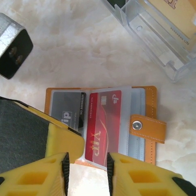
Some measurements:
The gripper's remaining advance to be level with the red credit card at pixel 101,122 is 9.1 centimeters.
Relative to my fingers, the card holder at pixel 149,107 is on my right.
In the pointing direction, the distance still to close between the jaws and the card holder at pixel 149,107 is 9.0 centimeters.
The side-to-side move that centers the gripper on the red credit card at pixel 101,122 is 1.7 centimeters right.
